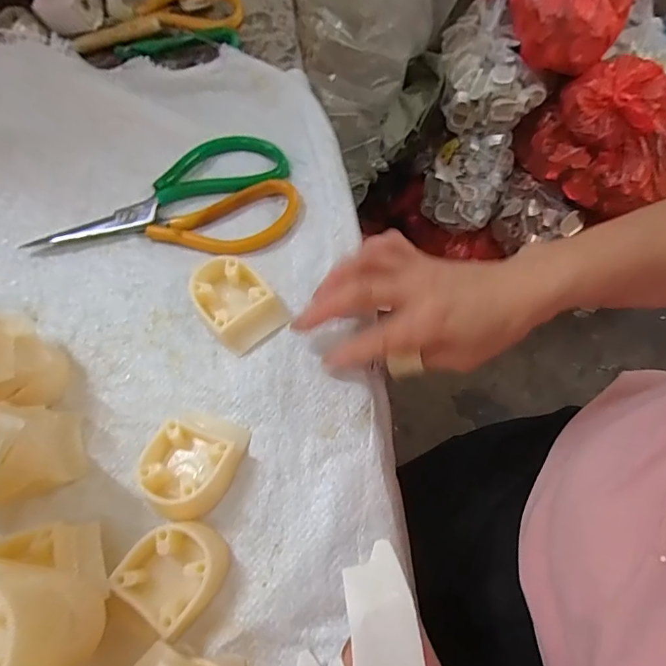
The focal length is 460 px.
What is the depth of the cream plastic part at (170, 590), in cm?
25.1
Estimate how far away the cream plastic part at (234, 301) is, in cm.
31.0
